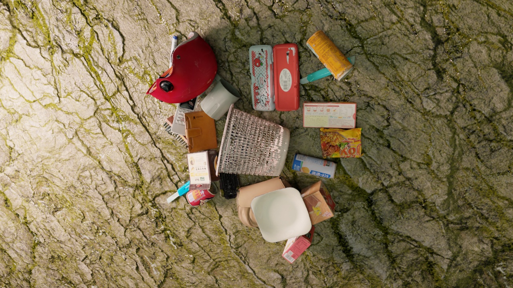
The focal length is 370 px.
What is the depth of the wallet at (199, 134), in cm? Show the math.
Edges: (201, 110), (200, 151)
Actual span parallel to the image plane ≈ 13.4 cm
Span in the image = √((201 - 200)² + (151 - 110)²) = 41 px
Distance from the camera = focal length · actual span / span in the image = 370 · 13.4 / 41 = 120.9 cm
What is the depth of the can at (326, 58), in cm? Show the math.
Edges: (311, 35), (346, 74)
Actual span parallel to the image plane ≈ 14.8 cm
Span in the image = √((346 - 311)² + (74 - 35)²) = 52 px
Distance from the camera = focal length · actual span / span in the image = 370 · 14.8 / 52 = 105.3 cm
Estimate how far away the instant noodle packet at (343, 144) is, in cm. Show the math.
Edges: (320, 142), (361, 142)
Actual span parallel to the image plane ≈ 12.2 cm
Span in the image = 361 - 320 = 41 px
Distance from the camera = focal length · actual span / span in the image = 370 · 12.2 / 41 = 110.1 cm
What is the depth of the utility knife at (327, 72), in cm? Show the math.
Edges: (300, 83), (355, 59)
Actual span parallel to the image plane ≈ 17.6 cm
Span in the image = √((355 - 300)² + (83 - 59)²) = 60 px
Distance from the camera = focal length · actual span / span in the image = 370 · 17.6 / 60 = 108.5 cm
